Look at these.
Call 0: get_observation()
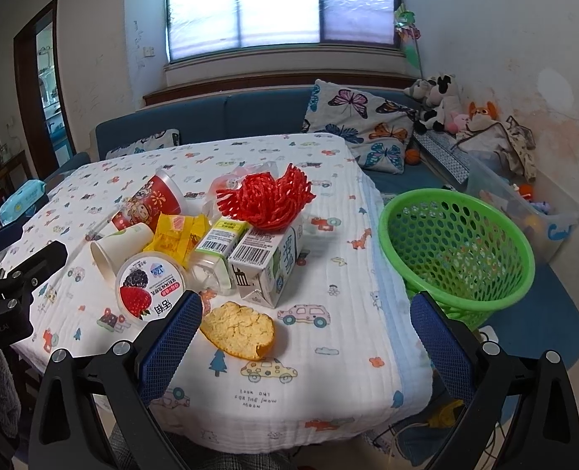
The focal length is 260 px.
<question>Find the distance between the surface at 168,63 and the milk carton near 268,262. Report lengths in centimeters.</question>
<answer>241.9 cm</answer>
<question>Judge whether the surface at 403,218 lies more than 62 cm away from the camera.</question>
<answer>Nope</answer>
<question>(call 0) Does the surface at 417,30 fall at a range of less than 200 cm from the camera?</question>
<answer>Yep</answer>
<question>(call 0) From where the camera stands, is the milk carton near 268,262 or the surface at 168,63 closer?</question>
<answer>The milk carton near 268,262</answer>
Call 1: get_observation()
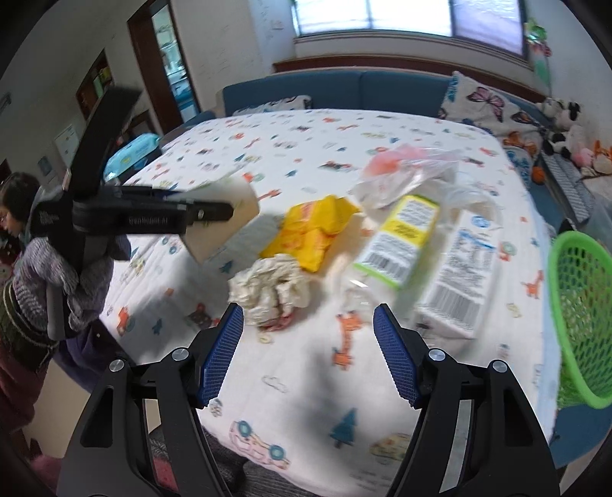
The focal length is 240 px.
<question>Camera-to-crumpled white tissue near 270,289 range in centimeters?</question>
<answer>17.2 cm</answer>
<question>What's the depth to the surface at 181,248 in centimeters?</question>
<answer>28.2 cm</answer>
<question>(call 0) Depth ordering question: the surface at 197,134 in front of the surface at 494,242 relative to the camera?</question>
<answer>Nope</answer>
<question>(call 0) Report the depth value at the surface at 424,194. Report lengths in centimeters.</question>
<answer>41.9 cm</answer>
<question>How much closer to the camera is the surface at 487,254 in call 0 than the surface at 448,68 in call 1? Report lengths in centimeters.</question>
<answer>55.9 cm</answer>
